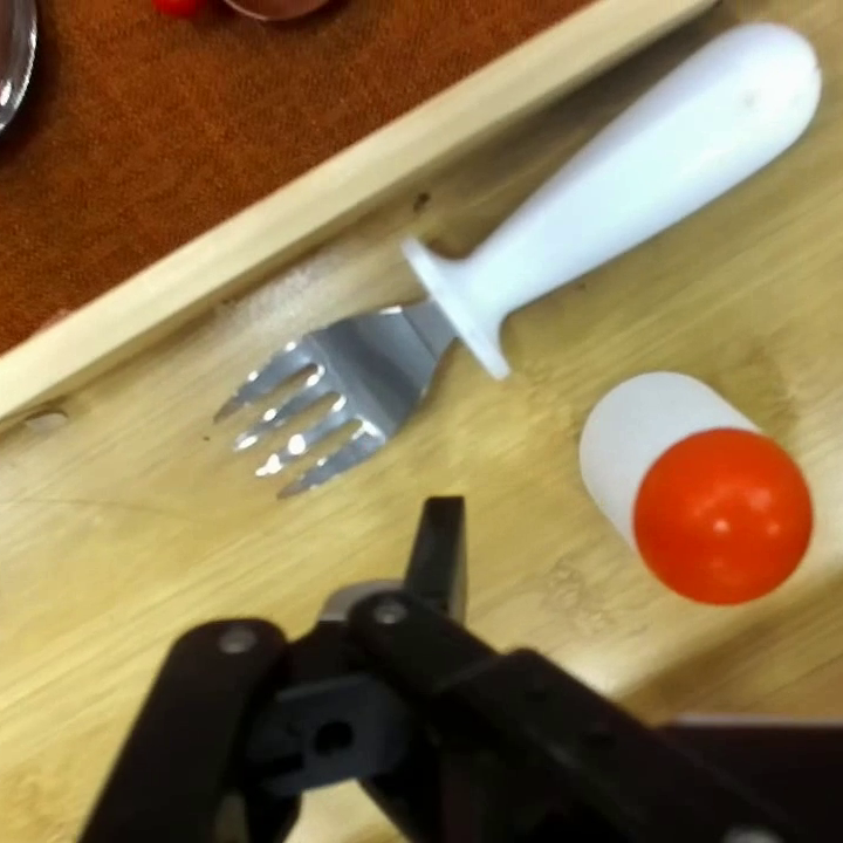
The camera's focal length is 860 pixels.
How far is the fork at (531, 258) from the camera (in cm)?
17.0
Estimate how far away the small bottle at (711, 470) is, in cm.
13.9
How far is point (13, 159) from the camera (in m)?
0.286
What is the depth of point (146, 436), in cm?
18.5
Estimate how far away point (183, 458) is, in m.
0.187
